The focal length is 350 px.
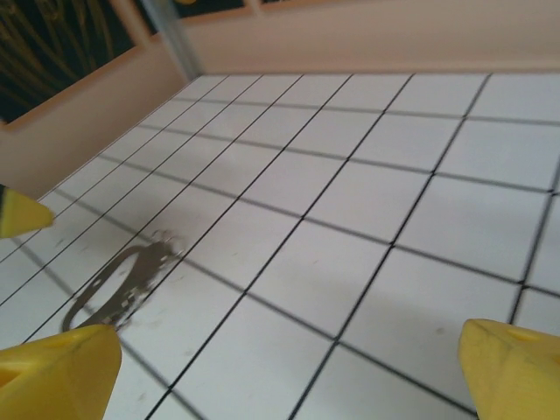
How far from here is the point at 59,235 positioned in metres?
0.50

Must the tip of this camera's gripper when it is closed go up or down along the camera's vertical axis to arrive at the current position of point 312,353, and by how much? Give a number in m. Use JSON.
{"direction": "down", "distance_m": 0.072}

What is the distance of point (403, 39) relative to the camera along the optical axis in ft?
1.69

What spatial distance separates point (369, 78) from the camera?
53.4 cm

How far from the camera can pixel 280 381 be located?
10.06 inches

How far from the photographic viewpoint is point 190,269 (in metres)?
0.37

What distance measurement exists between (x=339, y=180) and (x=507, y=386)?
0.33m

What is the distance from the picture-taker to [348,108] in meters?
0.49

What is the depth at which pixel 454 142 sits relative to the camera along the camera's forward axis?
0.37 metres

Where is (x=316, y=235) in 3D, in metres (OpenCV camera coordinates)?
(0.036, 0.022, 0.344)

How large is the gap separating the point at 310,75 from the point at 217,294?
17.30 inches

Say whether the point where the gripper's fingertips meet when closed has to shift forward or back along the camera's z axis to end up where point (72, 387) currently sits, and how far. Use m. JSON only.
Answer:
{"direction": "back", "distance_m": 0.018}

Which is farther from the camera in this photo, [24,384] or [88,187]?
[88,187]

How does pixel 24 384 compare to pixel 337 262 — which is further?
pixel 337 262

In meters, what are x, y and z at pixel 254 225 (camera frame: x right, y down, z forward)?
(-0.028, 0.013, 0.385)

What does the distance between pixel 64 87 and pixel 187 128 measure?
27.7 cm

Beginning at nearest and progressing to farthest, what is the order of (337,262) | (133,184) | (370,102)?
1. (337,262)
2. (370,102)
3. (133,184)

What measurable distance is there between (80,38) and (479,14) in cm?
69.6

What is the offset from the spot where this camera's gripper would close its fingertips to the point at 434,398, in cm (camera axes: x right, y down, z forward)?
(9.6, 8.3, 12.4)

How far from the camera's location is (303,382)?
0.25 meters

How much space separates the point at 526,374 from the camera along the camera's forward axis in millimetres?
68

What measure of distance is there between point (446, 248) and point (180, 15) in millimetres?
765

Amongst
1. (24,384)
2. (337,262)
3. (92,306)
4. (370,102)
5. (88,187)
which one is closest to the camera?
(24,384)

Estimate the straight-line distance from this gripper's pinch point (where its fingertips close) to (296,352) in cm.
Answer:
18.9

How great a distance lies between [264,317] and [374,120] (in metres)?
0.29

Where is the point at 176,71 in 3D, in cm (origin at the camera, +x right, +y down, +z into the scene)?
(-25.2, -34.7, 83.9)
